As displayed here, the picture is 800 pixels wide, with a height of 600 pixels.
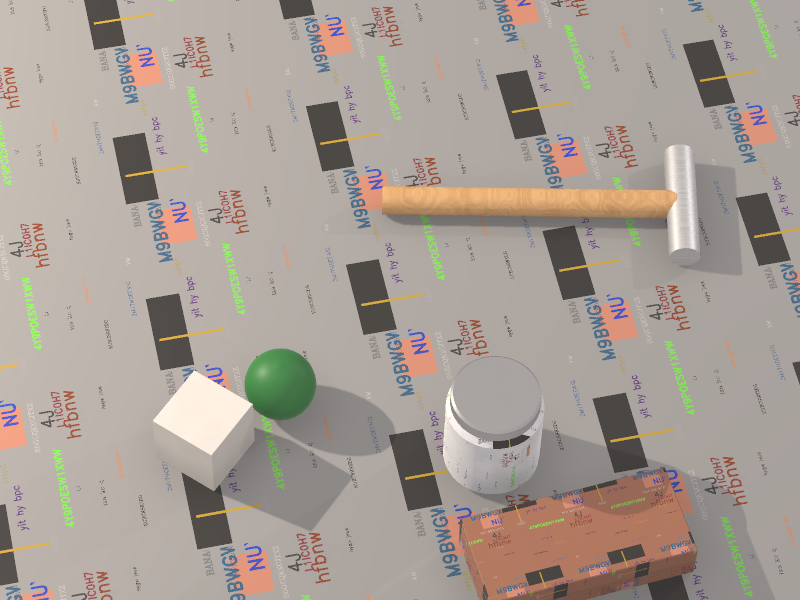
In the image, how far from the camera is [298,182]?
8.521 ft

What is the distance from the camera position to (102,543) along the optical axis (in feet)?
7.86

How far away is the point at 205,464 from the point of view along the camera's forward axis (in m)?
2.40

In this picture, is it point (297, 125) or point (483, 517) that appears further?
point (297, 125)

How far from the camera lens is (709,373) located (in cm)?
249.6

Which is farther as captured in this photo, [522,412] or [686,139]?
[686,139]

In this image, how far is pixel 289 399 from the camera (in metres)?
2.42

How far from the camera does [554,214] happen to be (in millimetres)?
2567

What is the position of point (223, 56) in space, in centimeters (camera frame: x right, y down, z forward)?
(-15.9, -21.9, 267.3)

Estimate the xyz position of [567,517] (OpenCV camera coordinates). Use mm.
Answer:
(134, 174, 2374)

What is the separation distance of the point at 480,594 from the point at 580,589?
0.08m

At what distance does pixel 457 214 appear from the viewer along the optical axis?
256.9cm

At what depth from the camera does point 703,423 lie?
2.47 m

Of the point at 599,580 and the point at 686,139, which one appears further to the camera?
the point at 686,139

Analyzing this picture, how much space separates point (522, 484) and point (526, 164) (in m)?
0.33

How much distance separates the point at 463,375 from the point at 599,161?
32.8cm

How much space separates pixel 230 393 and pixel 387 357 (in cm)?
15.8
